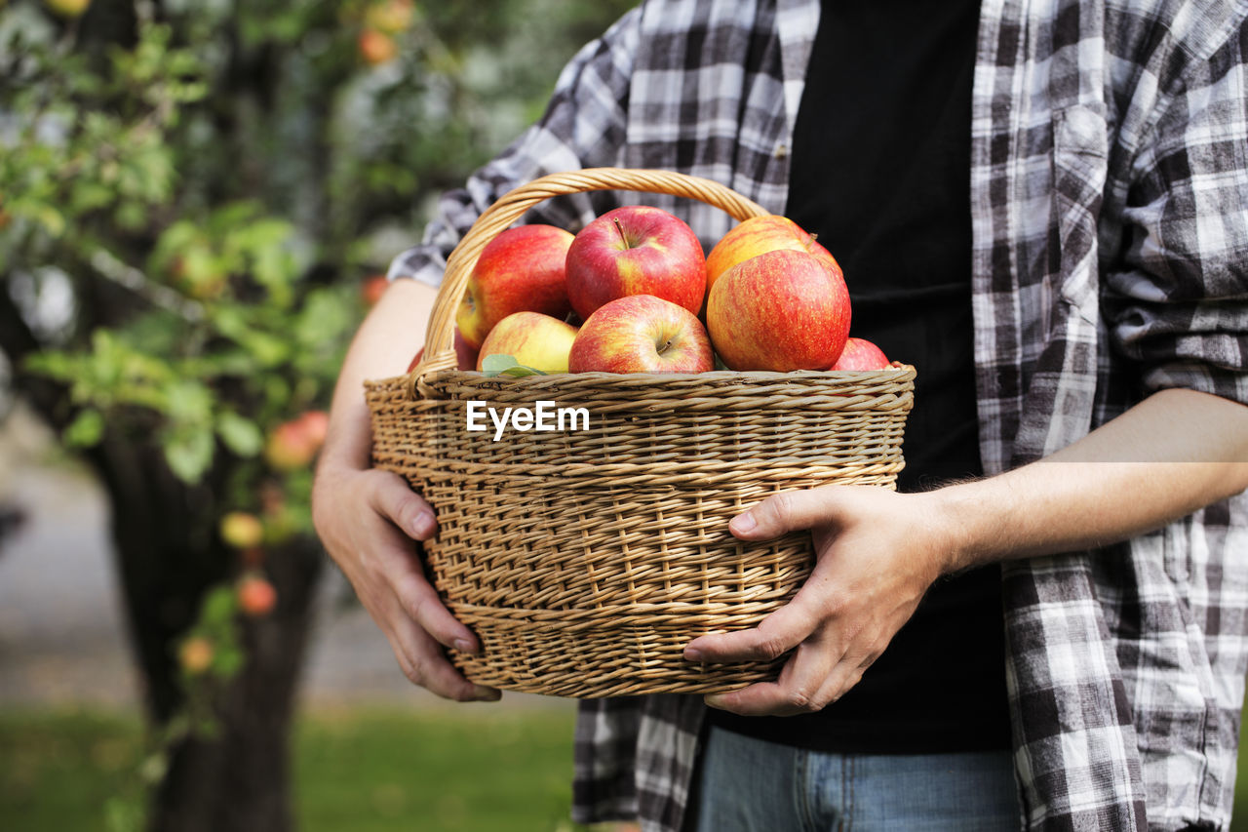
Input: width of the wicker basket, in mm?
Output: 311
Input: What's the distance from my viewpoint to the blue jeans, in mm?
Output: 1037
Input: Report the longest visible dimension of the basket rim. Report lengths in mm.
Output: 315
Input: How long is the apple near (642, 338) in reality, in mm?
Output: 83
